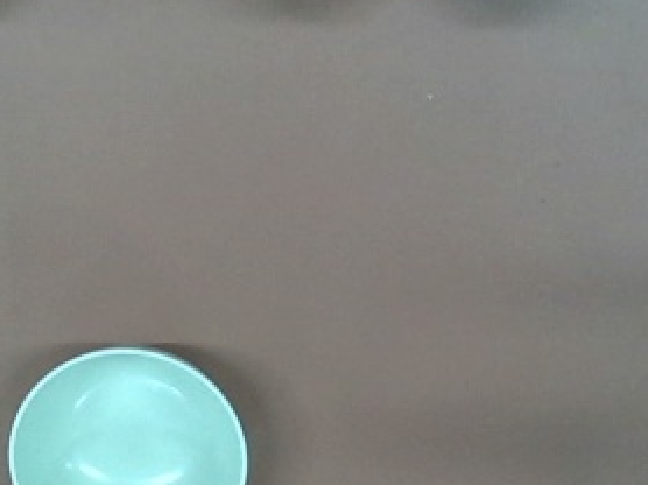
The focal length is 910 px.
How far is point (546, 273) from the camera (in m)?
0.535
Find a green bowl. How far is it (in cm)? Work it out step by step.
Location: (129, 446)
Opposite edges: (10, 458), (245, 458)
Span in the image = 245 - 10 = 235 px
Actual span ≈ 13.8 cm
Distance from the camera = focal length · actual span / span in the image = 910 · 13.8 / 235 = 53.4 cm
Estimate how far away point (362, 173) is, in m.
0.517
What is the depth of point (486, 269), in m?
0.534
